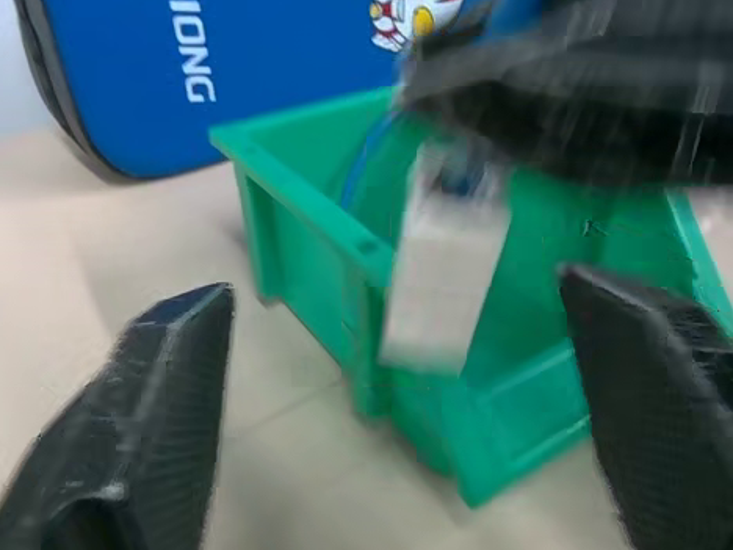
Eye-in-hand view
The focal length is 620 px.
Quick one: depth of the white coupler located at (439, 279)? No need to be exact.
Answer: Roughly 108 mm
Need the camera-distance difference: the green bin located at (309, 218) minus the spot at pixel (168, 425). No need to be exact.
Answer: Roughly 123 mm
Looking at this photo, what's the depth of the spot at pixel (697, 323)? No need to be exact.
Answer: Roughly 75 mm
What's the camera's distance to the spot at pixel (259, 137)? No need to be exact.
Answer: Roughly 257 mm
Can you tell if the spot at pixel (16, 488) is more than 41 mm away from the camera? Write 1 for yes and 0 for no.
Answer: 1
